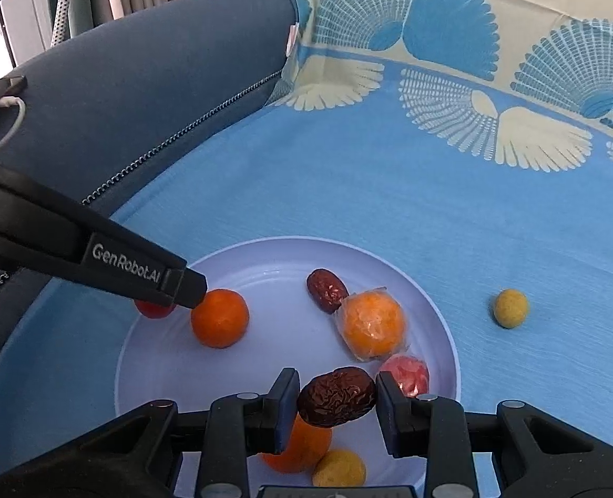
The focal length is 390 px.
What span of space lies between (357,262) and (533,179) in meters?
0.236

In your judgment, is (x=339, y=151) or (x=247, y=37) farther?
(x=247, y=37)

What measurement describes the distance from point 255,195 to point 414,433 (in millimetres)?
293

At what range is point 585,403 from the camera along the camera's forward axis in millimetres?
188

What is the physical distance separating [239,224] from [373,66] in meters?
0.331

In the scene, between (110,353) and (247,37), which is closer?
(110,353)

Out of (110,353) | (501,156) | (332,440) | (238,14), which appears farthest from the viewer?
(238,14)

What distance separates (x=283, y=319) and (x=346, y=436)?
87 millimetres

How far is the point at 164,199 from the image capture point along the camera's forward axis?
34.4 centimetres

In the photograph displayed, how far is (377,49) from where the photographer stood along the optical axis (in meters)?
0.493

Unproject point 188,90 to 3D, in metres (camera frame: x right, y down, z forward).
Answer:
(-0.126, -0.169, 0.380)

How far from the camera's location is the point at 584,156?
1.254ft

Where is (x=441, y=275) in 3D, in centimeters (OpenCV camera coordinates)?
(9.9, 1.9, 27.7)

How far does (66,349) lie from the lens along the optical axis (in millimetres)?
239

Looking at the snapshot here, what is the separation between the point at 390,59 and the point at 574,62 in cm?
25.1

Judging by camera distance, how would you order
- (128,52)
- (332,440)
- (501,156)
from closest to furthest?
(332,440)
(128,52)
(501,156)

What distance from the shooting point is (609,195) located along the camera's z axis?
0.333 meters

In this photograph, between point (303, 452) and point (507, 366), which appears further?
point (507, 366)

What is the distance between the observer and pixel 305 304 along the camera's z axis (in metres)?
0.257

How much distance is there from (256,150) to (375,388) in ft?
1.092

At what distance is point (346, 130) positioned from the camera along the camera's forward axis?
0.438m

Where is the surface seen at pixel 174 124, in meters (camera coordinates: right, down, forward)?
(-0.137, -0.130, 0.377)

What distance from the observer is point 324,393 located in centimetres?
12.3
